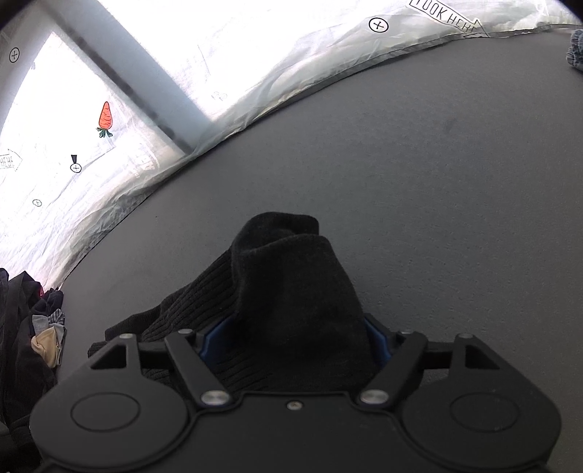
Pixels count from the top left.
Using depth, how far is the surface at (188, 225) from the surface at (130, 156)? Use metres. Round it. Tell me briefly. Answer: 0.23 meters
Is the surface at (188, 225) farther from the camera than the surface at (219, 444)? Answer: yes
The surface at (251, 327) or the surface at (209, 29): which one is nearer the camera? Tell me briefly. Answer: Going with the surface at (251, 327).
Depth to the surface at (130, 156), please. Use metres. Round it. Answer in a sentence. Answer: The camera is 0.39 meters from the surface at (130, 156).
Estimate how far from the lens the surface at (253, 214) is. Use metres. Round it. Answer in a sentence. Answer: It's 0.26 meters away.
